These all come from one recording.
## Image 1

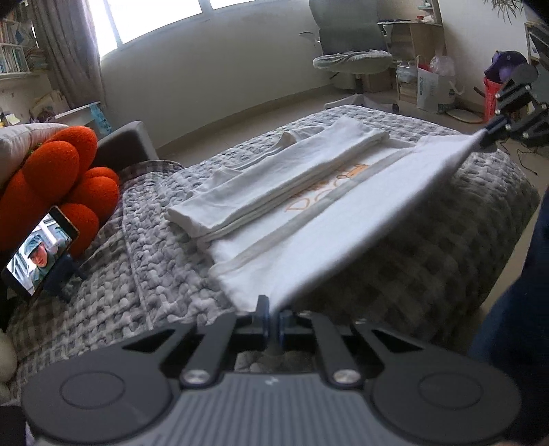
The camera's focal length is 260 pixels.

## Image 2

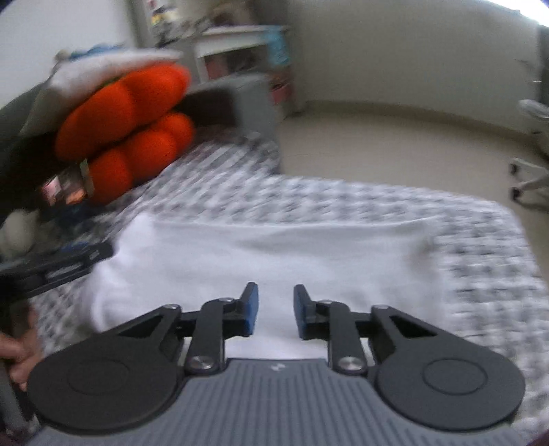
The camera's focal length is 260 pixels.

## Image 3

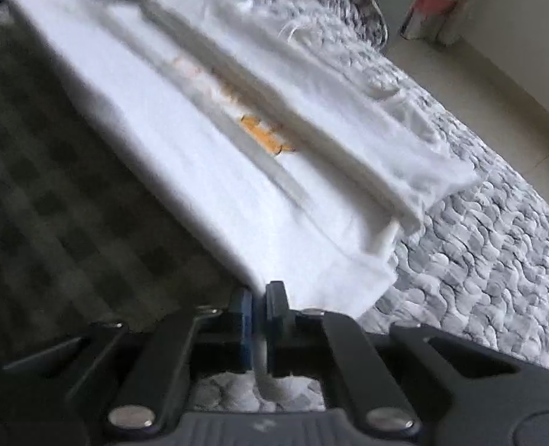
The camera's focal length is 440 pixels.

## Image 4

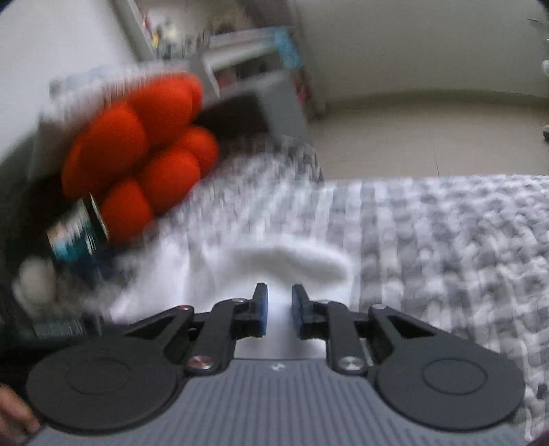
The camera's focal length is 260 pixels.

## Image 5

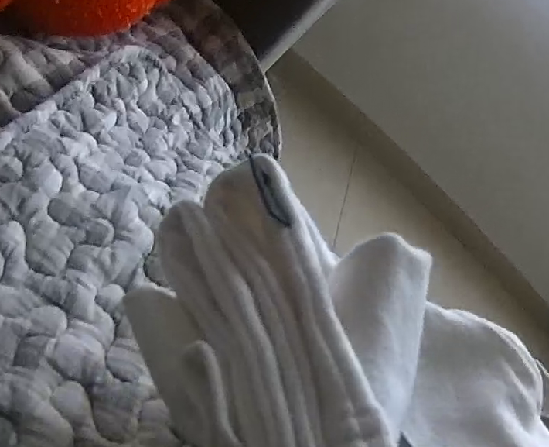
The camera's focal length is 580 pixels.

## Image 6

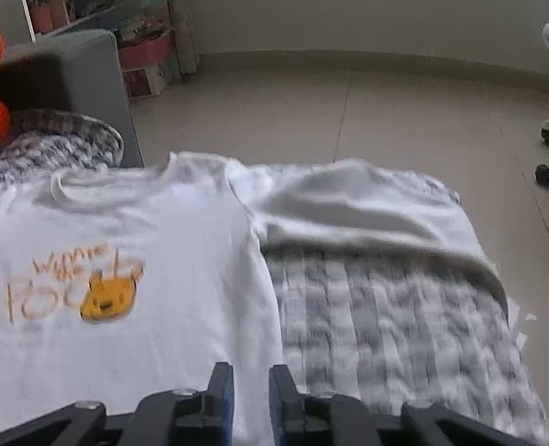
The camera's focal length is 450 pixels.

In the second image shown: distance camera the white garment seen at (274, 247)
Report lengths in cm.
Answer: Maybe 25.9 centimeters.
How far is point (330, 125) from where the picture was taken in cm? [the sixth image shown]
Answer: Somewhere near 155.6 centimeters.
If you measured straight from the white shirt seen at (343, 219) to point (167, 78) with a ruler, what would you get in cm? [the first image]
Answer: The distance is about 214.4 centimeters.
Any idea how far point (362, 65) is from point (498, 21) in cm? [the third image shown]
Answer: About 184.3 centimeters, straight-line.
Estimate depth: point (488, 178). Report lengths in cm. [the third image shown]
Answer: That's 42.1 centimeters.
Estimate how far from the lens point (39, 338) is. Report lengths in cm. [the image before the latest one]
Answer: Roughly 17.8 centimeters from the viewpoint.
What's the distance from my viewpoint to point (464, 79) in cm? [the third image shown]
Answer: Approximately 181.4 centimeters.
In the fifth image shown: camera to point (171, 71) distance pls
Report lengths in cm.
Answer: The camera is 41.8 centimeters from point (171, 71).
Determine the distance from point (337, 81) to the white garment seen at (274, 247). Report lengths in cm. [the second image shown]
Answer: That's roughly 190.4 centimeters.
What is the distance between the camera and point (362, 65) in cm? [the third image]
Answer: The depth is 48.9 centimeters.
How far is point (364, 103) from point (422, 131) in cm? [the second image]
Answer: 52.8 centimeters
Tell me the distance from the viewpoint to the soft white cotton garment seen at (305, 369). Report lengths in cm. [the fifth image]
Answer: 11.3 centimeters.
